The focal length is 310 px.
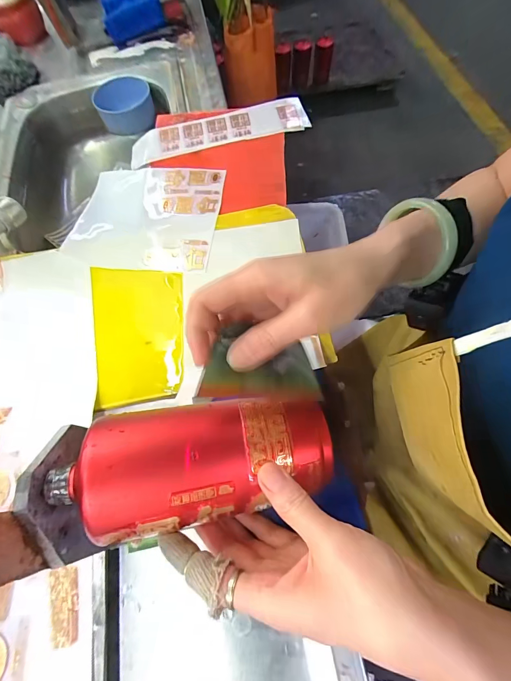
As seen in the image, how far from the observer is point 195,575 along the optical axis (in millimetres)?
195

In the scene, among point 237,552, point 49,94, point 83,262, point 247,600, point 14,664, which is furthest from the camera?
point 49,94

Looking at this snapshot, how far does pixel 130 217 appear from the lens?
456 millimetres

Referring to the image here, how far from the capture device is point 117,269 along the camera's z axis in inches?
16.63

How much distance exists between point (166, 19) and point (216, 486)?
0.959 metres

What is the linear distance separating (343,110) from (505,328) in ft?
6.663

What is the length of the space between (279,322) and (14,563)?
8.82 inches

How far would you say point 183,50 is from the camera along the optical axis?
2.146 ft

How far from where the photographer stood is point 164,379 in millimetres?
361

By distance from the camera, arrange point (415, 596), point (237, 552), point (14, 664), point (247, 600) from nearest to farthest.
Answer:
point (415, 596)
point (247, 600)
point (237, 552)
point (14, 664)

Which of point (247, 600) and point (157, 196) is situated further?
point (157, 196)

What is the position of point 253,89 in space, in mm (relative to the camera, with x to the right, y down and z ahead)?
(-8, -792, 990)

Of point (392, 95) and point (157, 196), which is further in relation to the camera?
point (392, 95)

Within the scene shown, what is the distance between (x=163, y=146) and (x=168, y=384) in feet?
1.328

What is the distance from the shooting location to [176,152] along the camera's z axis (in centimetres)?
51.2

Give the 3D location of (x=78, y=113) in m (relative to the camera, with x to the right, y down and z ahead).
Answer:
(-0.358, -0.459, 0.636)

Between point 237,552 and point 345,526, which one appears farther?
point 237,552

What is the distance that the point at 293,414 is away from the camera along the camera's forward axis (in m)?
0.235

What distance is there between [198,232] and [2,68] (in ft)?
1.925

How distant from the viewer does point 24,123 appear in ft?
2.012

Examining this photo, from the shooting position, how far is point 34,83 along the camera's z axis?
651 mm

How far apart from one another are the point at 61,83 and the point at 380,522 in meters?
0.945

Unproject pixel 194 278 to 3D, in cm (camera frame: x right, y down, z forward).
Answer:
(-7.9, -8.0, 40.4)
